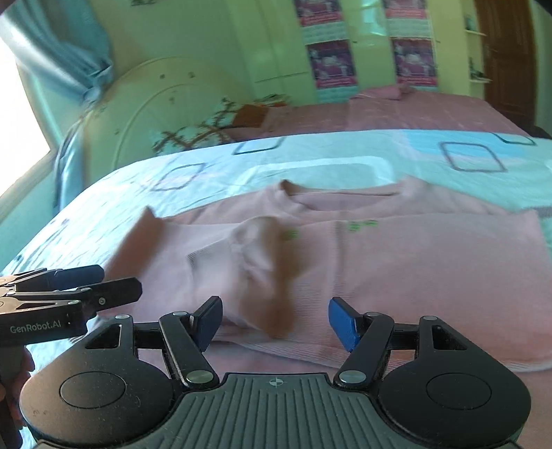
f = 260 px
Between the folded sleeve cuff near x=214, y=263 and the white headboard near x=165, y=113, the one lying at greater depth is the white headboard.
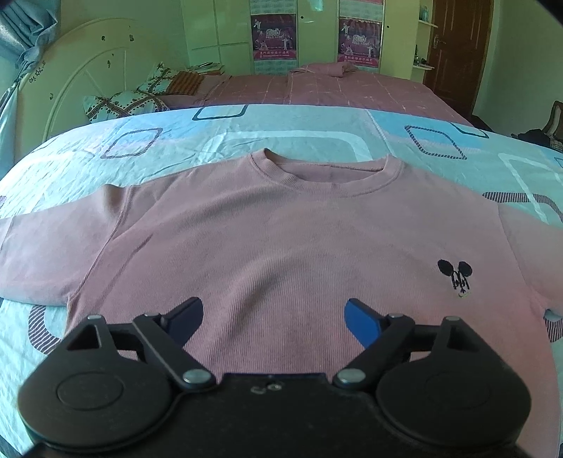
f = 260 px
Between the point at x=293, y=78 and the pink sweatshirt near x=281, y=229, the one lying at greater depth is the point at x=293, y=78.
